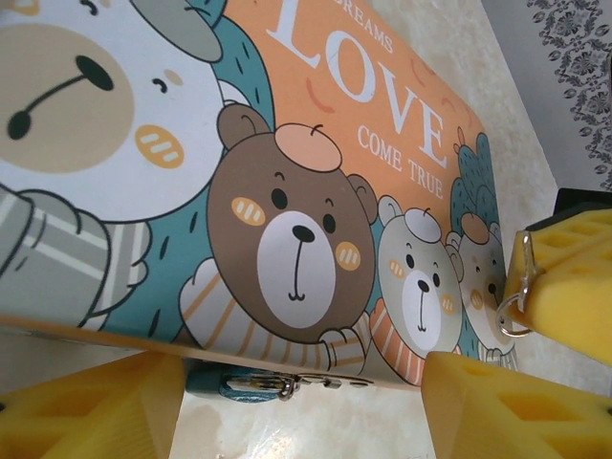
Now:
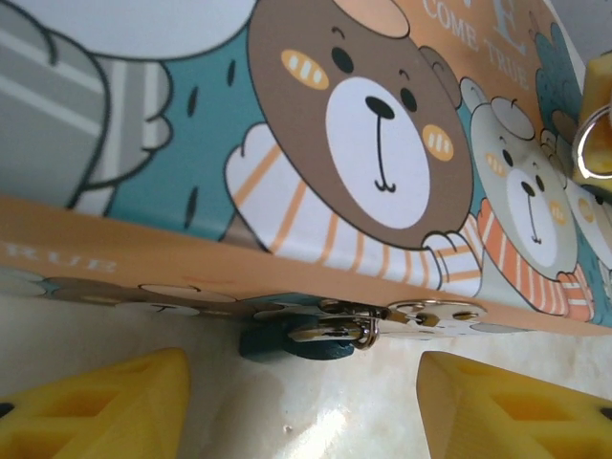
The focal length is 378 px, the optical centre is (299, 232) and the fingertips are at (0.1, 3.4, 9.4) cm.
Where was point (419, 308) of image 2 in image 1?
[320, 378]
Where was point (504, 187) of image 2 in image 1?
[401, 287]
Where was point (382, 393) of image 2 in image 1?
[308, 429]
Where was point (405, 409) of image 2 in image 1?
[328, 445]
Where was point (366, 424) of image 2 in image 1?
[291, 456]
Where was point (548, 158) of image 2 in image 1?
[449, 257]
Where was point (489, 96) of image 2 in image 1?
[404, 208]
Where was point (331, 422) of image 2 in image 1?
[259, 452]
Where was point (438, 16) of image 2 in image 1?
[369, 146]
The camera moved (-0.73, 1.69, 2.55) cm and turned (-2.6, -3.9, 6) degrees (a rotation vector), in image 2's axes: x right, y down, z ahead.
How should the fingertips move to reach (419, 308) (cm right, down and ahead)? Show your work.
Match in image 1: (320, 378)
Lens distortion: small
Corrected for the turn = (320, 378) rotated by (2.6, 3.9, -6) degrees = (360, 355)
Shift in x = 360 - 419 = -59 px
Pixels from centre = 360 - 299 = 61 px
Depth = (focal length * move right - pixels from centre * move ahead) / shift = (378 * (-0.73) - 61 * 2.55) / (-59) = (-275.94 - 155.55) / (-59) = -431.49 / (-59) = 7.3 cm
Right of the camera = (x - centre x) * depth / focal length = (419 - 299) * 7.3 / 378 = 2.3 cm
Down from the camera = (y - centre y) * depth / focal length = (308 - 232) * 7.3 / 378 = 1.5 cm
Offset = (right, down, depth) - fingertips = (2.3, 1.5, 7.3) - (0.1, 3.4, 9.4) = (2.2, -1.9, -2.1) cm
Between the fingers? no
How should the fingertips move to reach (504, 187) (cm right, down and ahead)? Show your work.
Match in image 1: (401, 287)
Lens distortion: small
Corrected for the turn = (401, 287) rotated by (2.6, 3.9, -6) degrees = (433, 258)
Shift in x = 433 - 504 = -71 px
Pixels from centre = 433 - 299 = 134 px
Depth = (focal length * move right - pixels from centre * move ahead) / shift = (378 * (-0.73) - 134 * 2.55) / (-71) = (-275.94 - 341.7) / (-71) = -617.64 / (-71) = 8.7 cm
Right of the camera = (x - centre x) * depth / focal length = (504 - 299) * 8.7 / 378 = 4.7 cm
Down from the camera = (y - centre y) * depth / focal length = (187 - 232) * 8.7 / 378 = -1.0 cm
Offset = (right, down, depth) - fingertips = (4.7, -1.0, 8.7) - (0.1, 3.4, 9.4) = (4.6, -4.4, -0.7) cm
Between the fingers? no
